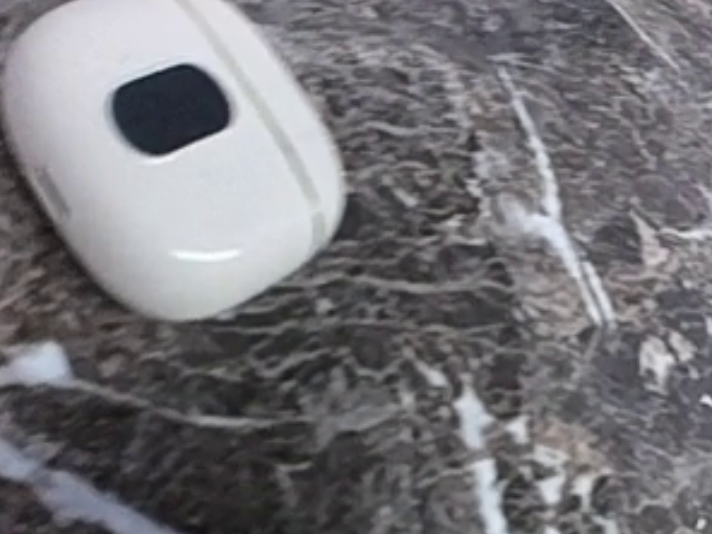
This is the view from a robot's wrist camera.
What depth does the camera see the point at (294, 198) at?
0.120 metres or so.
Straight-line distance, the point at (496, 227) to the point at (215, 472)?
Roughly 0.088 metres in a straight line.
Check if the point at (27, 491) is closer to camera than the point at (710, 92). (yes/no)
Yes
I'd like to know the distance between the point at (564, 239) and the point at (710, 92).
Around 0.140 metres, point to point.
